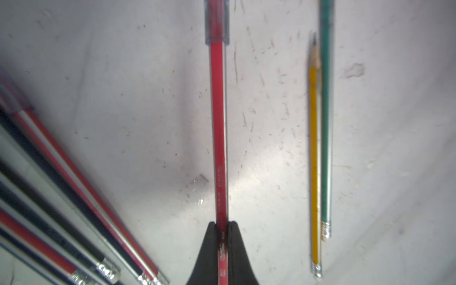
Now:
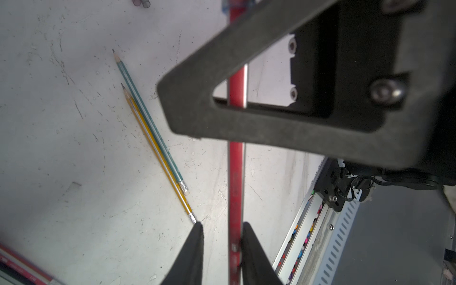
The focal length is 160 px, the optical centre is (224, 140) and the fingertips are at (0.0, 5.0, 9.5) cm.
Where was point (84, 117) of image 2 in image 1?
[238, 82]
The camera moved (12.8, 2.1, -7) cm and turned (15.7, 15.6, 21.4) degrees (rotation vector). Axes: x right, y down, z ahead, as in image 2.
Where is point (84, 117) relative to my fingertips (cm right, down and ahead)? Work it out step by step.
In image 1: (238, 82)
Lens distortion: small
Without the rotation = (238, 82) rotated by (-15.7, -15.6, -21.4) degrees = (182, 134)
Parallax in x = 182 - 84 = 98 px
Pixels from centre = 182 - 224 = -42 px
Depth = (focal length * move right - pixels from centre * move ahead) / parallax = (160 * 12.8 - (-42) * (-7)) / 98 = (2048 - 294) / 98 = 1754 / 98 = 17.9 cm
Right of the camera ~ -15.7 cm
Down from the camera ~ -2.4 cm
From the fingertips = (right, down, depth) - fingertips = (-15.7, -2.4, 17.9) - (0.0, 5.0, 9.5) = (-15.7, -7.4, 8.4) cm
Between the fingers? no
